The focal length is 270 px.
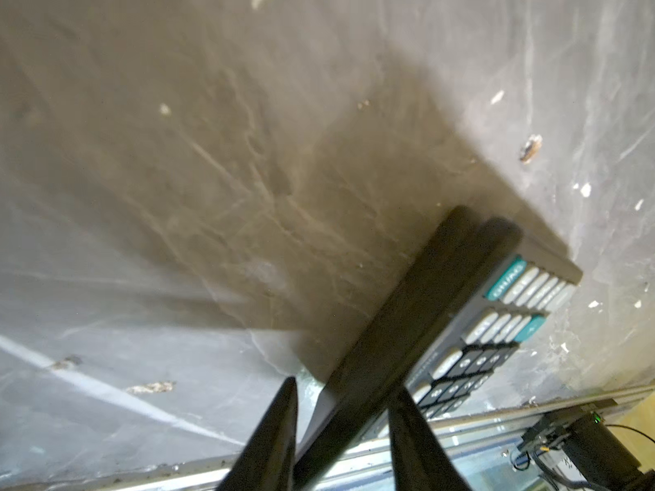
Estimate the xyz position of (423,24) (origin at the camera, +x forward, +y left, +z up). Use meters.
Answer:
(0.068, -0.025, 0.053)

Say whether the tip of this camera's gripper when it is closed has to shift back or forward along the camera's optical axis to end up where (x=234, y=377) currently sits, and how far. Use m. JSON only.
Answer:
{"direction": "forward", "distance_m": 0.023}

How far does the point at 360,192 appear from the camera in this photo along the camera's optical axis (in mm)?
89

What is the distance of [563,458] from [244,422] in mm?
463

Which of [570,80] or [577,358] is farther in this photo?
[577,358]

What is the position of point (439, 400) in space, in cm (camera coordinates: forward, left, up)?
(14.2, -5.9, -7.5)

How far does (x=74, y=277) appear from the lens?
0.078 m

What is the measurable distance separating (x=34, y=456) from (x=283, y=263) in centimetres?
12.0

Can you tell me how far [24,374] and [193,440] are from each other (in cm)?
7.5

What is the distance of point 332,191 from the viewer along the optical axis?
86mm

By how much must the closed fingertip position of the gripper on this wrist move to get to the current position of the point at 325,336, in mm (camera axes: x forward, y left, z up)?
(26, 5, 10)

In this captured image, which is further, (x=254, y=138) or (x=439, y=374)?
(x=439, y=374)

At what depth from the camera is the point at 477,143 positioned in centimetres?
9.2

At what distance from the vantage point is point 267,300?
102 mm

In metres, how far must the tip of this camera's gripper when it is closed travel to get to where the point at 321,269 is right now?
0.041

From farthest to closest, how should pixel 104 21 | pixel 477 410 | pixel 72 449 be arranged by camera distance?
pixel 477 410
pixel 72 449
pixel 104 21

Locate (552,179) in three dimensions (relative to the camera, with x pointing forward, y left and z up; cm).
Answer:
(11.3, -9.7, 2.7)

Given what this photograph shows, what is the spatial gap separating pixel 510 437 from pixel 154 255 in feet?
1.379

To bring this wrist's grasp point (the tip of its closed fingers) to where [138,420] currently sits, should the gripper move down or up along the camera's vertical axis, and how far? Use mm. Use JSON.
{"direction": "down", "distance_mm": 19}

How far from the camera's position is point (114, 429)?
116 mm

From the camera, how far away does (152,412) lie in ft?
0.383

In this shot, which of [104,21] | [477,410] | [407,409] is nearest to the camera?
[104,21]

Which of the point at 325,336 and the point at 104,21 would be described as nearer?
the point at 104,21

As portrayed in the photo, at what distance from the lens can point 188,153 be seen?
0.227 feet

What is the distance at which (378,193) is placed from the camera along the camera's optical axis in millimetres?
91

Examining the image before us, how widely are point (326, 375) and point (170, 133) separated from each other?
0.390ft

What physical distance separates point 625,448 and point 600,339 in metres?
0.212
